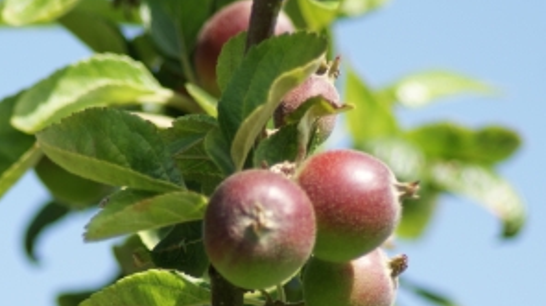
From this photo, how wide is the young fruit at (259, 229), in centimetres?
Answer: Approximately 2.9 cm
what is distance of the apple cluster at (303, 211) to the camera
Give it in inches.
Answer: Approximately 20.2 in
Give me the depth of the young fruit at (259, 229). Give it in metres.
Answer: Approximately 0.502 m
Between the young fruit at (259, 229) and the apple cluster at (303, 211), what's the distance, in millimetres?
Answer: Approximately 18 mm
